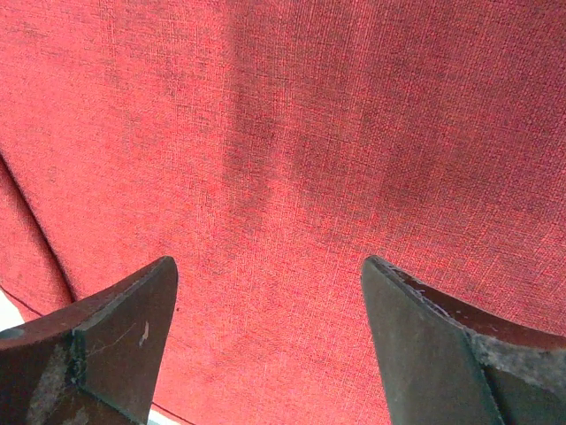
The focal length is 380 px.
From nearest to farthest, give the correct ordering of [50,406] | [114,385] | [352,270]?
[50,406] → [114,385] → [352,270]

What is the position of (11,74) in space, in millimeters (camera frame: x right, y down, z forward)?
(-153, -78, 210)

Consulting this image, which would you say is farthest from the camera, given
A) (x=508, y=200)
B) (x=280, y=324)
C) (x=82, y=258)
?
(x=82, y=258)

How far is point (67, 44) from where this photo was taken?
18.8 cm

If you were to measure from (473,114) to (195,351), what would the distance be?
0.211 metres

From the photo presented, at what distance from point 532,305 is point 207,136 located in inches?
6.25

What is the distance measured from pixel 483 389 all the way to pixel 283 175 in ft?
0.407

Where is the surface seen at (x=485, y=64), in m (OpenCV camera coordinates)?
(0.068, -0.050, 0.131)

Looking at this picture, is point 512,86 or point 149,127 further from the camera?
point 149,127

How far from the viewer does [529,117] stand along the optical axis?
133 millimetres

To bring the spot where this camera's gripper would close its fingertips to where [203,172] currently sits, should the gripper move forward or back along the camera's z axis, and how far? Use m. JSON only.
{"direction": "forward", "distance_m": 0.041}

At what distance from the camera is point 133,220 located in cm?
22.2

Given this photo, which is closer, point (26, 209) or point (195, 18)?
point (195, 18)

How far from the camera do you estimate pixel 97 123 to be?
0.202 meters

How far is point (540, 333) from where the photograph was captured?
76 millimetres

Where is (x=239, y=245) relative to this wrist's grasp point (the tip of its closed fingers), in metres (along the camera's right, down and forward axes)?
(-0.017, -0.003, 0.052)

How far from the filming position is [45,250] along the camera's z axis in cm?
26.3

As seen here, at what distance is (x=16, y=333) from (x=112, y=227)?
0.546 ft

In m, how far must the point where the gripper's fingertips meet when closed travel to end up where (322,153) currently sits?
0.053

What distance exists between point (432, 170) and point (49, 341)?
5.38 inches

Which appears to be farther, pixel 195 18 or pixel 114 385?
pixel 195 18

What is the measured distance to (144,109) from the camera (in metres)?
0.187

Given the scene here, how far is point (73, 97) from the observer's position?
20.1 cm

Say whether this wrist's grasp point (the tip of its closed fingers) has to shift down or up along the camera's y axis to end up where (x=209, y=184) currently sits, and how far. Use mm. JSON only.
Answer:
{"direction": "up", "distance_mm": 34}

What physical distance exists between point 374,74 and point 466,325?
99 millimetres

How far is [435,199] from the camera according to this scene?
15.5 centimetres

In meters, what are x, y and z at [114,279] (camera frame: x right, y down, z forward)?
(-0.113, 0.045, 0.250)
